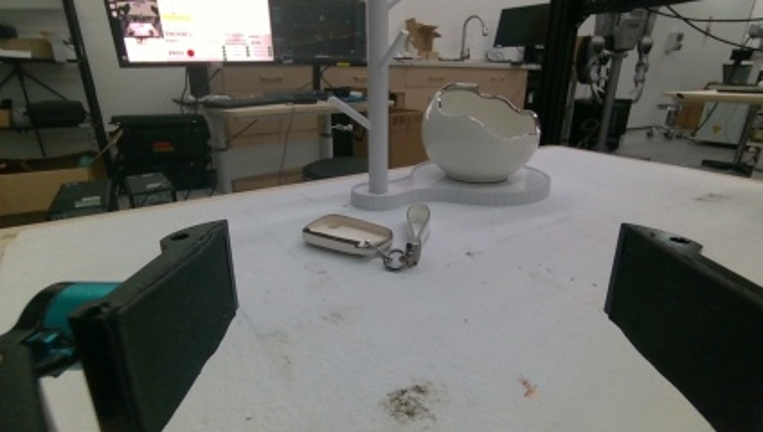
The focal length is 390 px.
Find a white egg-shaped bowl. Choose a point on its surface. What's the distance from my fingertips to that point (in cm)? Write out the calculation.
Where the fingertips would meet: at (415, 241), depth ≈ 11.4 cm
White egg-shaped bowl: at (481, 134), depth ≈ 40.6 cm
Forward = object depth - fingertip depth = 40.6 - 11.4 = 29.2 cm
Right of the fingertips ≈ 9.4 cm
Down from the fingertips ≈ -9.3 cm
Total distance = sqrt(forward^2 + right^2 + down^2) = sqrt(29.2^2 + 9.4^2 + (-9.3)^2) = 32.1 cm
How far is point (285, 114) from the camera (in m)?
1.522
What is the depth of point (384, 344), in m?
0.204
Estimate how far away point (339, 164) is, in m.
1.452
